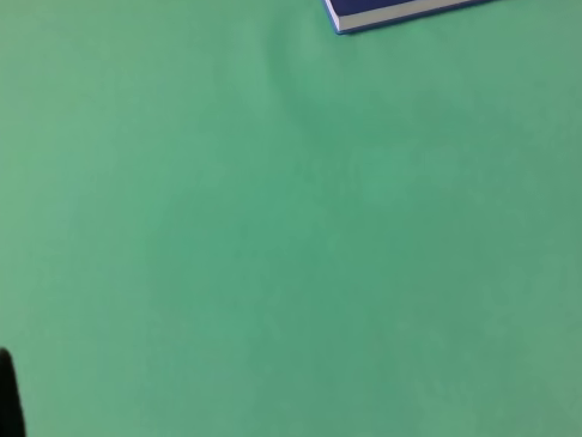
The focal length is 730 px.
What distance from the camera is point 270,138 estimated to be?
1.449 feet

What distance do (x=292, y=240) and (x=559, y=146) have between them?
0.170m

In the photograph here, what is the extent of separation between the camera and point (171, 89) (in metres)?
0.463

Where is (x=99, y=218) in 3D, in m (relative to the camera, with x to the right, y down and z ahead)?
(-0.109, 0.000, 0.414)

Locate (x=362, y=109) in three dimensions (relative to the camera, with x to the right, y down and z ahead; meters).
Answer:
(0.044, -0.068, 0.452)

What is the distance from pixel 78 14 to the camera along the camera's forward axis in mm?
499

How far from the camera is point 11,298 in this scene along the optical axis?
389mm

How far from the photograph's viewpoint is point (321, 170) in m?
0.429

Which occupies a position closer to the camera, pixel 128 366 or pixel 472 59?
pixel 128 366

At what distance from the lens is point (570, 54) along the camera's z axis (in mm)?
472

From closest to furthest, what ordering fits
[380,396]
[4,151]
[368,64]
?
[380,396]
[4,151]
[368,64]

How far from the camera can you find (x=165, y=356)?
0.371 m

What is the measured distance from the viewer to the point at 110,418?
0.356 m

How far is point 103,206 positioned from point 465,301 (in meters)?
0.208

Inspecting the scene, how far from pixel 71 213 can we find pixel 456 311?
0.724 feet

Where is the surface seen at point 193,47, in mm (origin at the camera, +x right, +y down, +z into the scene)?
(-65, -114, 482)

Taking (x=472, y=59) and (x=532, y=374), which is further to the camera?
(x=472, y=59)

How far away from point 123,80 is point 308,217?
157 millimetres

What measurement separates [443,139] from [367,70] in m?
0.071

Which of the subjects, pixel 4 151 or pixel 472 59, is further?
pixel 472 59

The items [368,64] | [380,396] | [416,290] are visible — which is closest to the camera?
[380,396]

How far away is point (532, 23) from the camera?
48.7cm

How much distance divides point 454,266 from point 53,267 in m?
0.218
